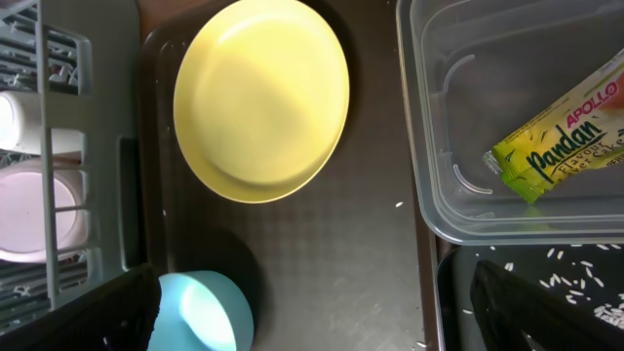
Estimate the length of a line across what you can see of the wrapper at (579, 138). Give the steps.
Real span ≈ 4.7 cm
Edge pixels: (553, 103), (601, 167)
Span in the image = sqrt((601 - 553)^2 + (167 - 103)^2) = 80 px
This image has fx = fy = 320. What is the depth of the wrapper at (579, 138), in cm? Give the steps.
Distance from the camera = focal length * real span / span in the image = 320 * 4.7 / 80 = 18.8 cm
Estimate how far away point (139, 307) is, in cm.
8.6
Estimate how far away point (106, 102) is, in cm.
33.2
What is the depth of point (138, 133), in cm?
36.2
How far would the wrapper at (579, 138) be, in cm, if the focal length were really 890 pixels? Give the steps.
Distance from the camera = focal length * real span / span in the image = 890 * 4.7 / 80 = 52.3 cm
